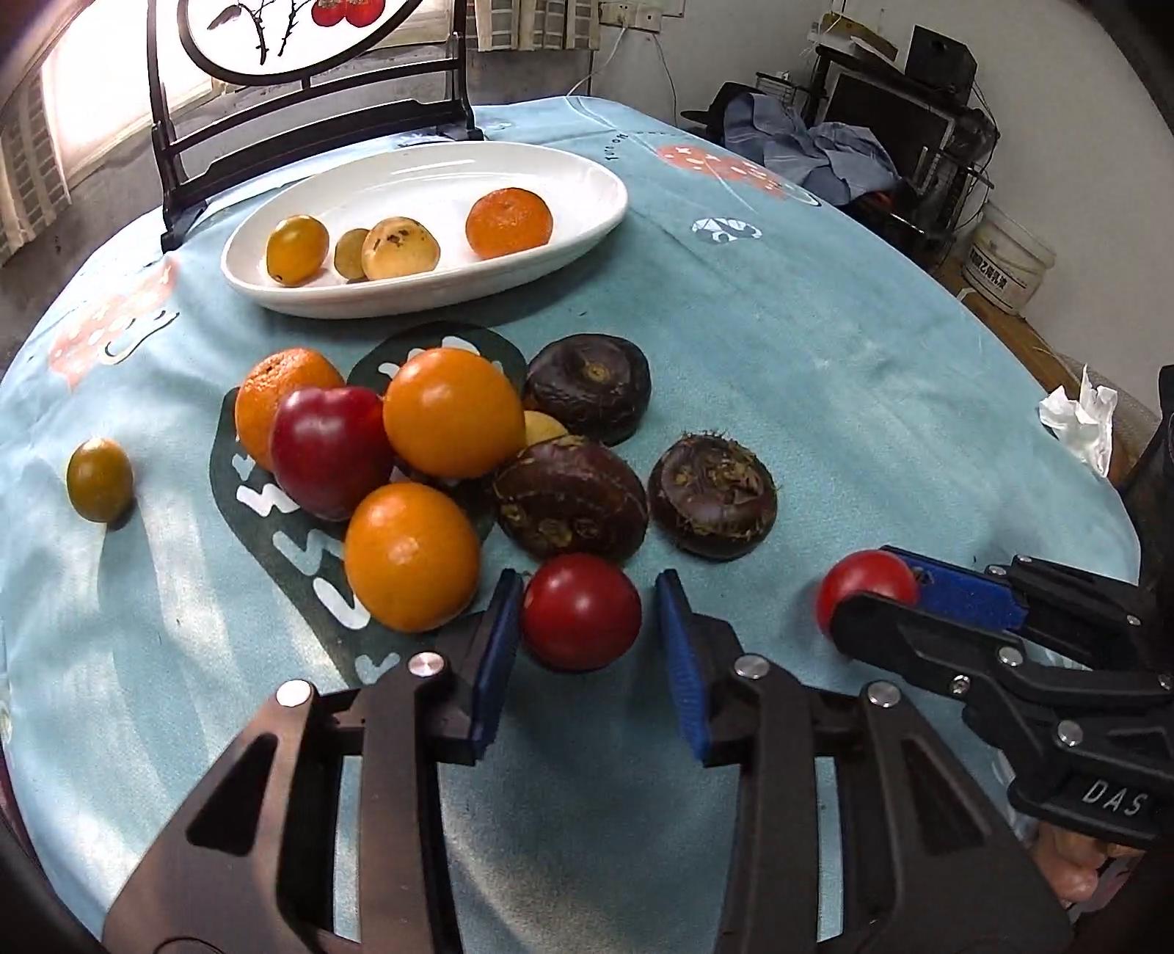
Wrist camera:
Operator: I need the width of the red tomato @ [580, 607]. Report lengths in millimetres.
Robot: Close to 29 mm.
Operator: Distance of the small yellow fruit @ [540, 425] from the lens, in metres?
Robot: I'd estimate 0.140 m.
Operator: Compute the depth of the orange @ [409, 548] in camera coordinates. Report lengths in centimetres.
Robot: I'd say 10.0 cm.
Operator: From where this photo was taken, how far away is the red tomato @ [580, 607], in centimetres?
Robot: Close to 10.2 cm.
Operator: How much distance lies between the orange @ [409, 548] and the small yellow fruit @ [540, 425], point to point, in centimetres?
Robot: About 5.8 cm.
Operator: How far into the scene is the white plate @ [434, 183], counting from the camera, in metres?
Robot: That's 0.292 m.
